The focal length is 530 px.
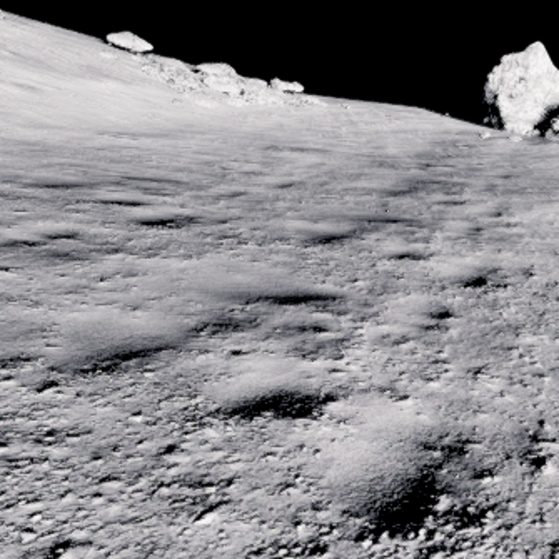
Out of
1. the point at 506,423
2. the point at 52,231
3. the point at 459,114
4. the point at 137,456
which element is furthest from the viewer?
the point at 459,114

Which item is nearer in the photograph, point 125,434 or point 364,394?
point 125,434

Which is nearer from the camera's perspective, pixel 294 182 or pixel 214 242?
pixel 214 242

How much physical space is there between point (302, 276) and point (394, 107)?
794 inches

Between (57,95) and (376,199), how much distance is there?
1033 cm

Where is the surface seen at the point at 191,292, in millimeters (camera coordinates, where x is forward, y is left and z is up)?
(4956, 735, -152)

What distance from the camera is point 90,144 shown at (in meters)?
13.0

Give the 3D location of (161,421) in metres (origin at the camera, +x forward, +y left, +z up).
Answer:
(2.93, 0.62, -0.77)

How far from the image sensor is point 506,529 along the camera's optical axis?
2.12 metres

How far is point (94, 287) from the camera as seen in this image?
16.1 feet

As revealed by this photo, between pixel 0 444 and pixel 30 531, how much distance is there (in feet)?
2.19

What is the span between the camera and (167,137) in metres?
14.7

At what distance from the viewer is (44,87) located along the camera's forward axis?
55.9 feet

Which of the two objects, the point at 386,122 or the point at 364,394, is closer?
the point at 364,394

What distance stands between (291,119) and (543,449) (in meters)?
17.9

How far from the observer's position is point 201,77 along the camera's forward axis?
2352 centimetres

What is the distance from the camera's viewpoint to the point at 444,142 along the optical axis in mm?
17749

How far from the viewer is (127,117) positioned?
653 inches

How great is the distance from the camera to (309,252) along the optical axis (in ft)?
21.9

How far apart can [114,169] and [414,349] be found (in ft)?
26.3

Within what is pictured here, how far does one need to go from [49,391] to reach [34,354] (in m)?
0.51

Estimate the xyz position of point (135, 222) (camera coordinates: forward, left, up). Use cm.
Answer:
(736, 171, 63)

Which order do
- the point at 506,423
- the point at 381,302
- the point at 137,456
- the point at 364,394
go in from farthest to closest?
the point at 381,302
the point at 364,394
the point at 506,423
the point at 137,456
